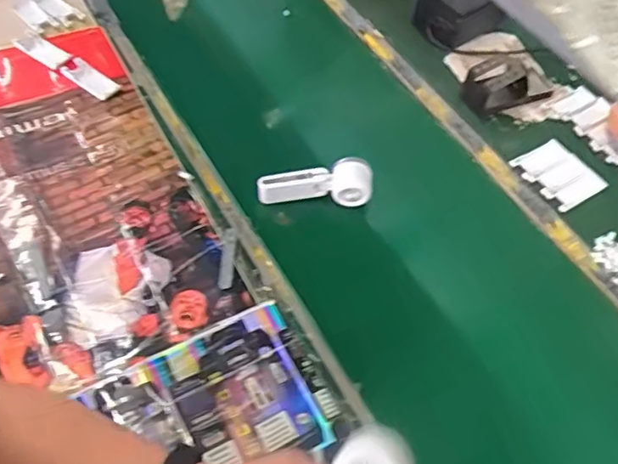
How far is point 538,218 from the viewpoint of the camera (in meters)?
0.904

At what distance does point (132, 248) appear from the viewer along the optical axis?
2.597ft

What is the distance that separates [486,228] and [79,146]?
2.393 ft

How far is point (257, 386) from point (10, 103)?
616 millimetres

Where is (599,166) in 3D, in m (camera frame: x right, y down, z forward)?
(0.483, -0.109, 0.962)

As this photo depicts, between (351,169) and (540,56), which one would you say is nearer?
(351,169)

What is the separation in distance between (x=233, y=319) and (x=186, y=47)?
42.40 inches

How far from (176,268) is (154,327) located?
90 mm

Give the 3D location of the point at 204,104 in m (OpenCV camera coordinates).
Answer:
(-0.319, -0.388, 1.760)

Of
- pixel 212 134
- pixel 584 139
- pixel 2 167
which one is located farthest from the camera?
pixel 212 134

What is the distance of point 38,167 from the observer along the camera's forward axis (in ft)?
2.801

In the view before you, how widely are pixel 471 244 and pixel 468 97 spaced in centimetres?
28.4

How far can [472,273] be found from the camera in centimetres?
113.2

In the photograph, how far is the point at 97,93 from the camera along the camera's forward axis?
0.940 m

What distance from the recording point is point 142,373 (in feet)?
2.277

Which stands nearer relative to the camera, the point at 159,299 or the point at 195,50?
the point at 159,299

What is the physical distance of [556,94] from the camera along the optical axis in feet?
3.446

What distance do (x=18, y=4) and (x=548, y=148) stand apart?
37.66 inches

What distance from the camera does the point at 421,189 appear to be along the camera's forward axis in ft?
3.687

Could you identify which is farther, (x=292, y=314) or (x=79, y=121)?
(x=79, y=121)

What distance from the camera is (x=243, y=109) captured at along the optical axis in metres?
1.799

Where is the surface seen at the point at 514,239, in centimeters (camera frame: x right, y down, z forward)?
(38.1, 1.3, 107.6)

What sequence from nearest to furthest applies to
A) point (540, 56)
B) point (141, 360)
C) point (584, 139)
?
point (141, 360)
point (584, 139)
point (540, 56)
